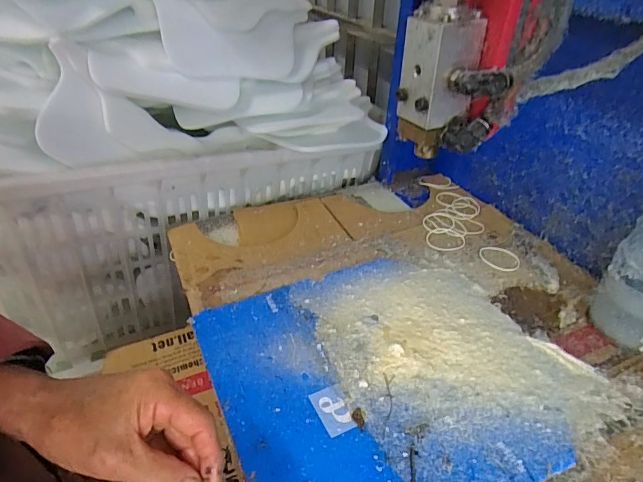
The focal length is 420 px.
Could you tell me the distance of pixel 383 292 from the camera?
51.3cm

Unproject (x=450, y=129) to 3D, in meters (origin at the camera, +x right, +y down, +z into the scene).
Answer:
(0.084, -0.073, 0.280)

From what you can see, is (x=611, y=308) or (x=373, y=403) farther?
(x=611, y=308)

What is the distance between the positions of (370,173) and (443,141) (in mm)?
502

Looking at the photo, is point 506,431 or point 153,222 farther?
point 153,222

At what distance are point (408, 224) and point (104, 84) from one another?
18.26 inches

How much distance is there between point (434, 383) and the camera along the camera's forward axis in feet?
1.36

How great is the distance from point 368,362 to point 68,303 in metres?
0.52

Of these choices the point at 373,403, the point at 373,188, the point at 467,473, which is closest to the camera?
the point at 467,473

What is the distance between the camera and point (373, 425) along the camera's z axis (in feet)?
1.25

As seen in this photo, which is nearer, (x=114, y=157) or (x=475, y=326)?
(x=475, y=326)

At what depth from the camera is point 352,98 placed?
2.432 ft

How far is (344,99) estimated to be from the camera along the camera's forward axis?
72.6cm

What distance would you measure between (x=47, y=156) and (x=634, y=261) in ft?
2.28

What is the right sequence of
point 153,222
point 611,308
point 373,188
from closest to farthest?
point 611,308 → point 153,222 → point 373,188

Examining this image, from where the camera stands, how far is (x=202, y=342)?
0.45 m

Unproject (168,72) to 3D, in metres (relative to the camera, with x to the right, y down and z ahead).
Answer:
(-0.210, -0.232, 0.572)

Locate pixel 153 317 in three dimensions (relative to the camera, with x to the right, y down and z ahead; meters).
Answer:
(-0.310, 0.141, 0.766)

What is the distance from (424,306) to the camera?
492mm

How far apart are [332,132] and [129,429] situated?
0.54 m

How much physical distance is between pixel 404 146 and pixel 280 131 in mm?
223

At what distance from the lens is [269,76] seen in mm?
637

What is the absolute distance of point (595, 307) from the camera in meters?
0.48
